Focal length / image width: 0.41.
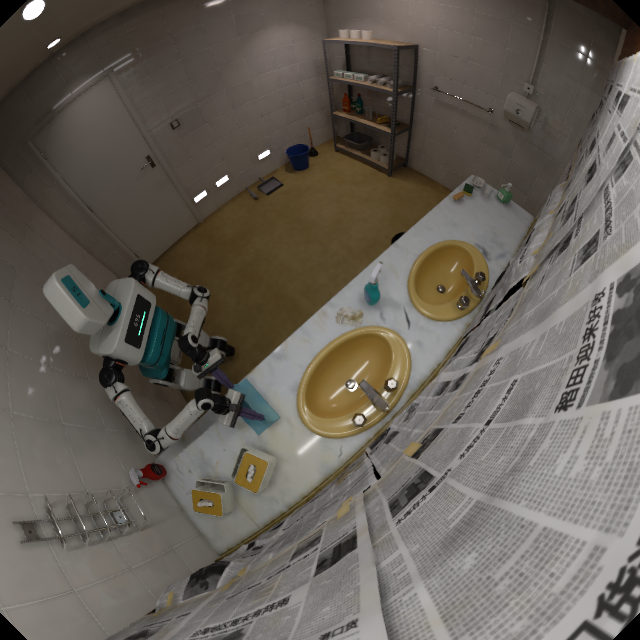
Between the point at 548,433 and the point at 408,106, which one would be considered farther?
the point at 408,106

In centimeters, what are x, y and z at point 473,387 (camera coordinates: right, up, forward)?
(21.9, -9.6, 32.0)

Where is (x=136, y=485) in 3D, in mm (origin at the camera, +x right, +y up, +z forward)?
(-752, -678, 731)

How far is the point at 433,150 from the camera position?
2237 mm

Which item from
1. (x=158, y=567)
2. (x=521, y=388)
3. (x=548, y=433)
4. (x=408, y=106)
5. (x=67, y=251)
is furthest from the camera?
(x=408, y=106)

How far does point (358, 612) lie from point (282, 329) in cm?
199.3

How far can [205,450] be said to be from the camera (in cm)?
98.6

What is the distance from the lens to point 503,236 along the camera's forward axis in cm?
123.8

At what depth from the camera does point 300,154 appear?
2577 millimetres

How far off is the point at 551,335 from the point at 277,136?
3.30 metres

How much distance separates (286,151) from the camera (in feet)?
8.72

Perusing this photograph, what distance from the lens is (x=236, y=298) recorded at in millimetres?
2210

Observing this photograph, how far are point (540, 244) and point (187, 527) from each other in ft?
5.49

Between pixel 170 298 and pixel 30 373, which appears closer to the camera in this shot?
pixel 30 373

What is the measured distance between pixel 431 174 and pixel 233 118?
227.0 cm

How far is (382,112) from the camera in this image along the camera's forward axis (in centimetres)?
228.7

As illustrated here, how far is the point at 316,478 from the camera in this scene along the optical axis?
90.4 centimetres

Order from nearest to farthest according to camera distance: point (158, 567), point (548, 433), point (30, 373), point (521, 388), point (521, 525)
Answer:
point (521, 525), point (548, 433), point (521, 388), point (158, 567), point (30, 373)

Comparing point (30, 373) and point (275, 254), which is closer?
point (30, 373)

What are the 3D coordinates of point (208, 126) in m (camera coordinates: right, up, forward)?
(-1.096, 1.902, 1.911)

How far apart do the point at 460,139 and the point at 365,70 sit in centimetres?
130.7

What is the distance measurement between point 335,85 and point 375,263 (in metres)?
2.89

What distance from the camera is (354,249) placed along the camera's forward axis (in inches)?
89.17
